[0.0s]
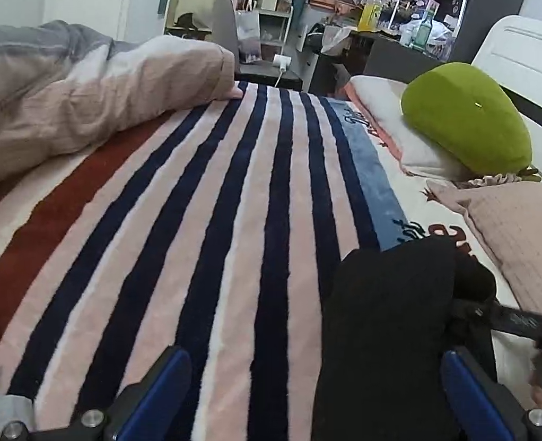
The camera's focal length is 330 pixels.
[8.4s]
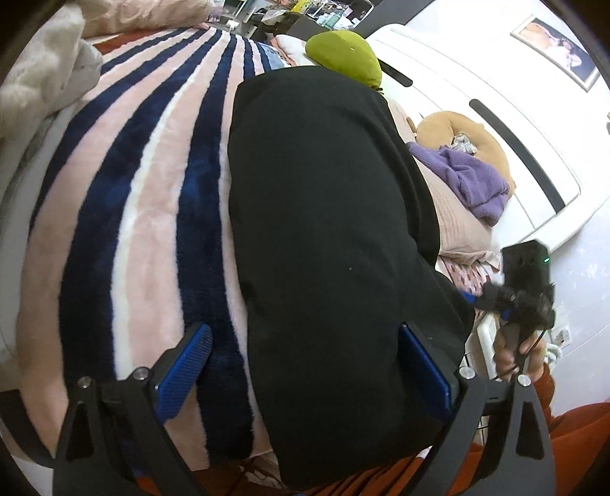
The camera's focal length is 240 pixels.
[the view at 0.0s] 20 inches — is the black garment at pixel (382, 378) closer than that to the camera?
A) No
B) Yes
B)
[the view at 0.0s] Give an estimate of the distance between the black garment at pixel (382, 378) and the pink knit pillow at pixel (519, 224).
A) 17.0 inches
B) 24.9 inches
A)
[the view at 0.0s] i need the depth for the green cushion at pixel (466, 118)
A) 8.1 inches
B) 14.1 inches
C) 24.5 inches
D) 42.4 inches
C)
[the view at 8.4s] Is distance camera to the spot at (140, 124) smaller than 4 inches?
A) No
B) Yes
A)
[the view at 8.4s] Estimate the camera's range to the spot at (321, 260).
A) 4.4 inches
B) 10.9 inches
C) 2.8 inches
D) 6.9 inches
A)
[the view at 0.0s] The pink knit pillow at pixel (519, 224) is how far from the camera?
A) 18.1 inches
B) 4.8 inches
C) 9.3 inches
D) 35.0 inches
A)
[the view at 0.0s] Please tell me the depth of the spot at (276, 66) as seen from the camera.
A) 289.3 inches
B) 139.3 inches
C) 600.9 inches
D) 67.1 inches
D)
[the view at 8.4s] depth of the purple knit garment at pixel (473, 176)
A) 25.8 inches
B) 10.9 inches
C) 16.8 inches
C)
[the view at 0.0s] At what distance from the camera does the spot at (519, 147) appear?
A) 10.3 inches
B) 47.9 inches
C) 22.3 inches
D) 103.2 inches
C)
